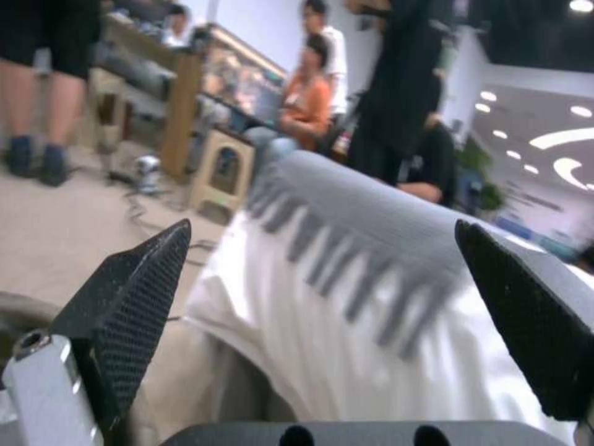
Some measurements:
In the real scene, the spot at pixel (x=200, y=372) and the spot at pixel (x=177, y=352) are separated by 5.5 cm, point to point.
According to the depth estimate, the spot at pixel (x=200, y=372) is 59.5 cm from the camera.
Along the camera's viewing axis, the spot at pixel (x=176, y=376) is 56.1 cm out.
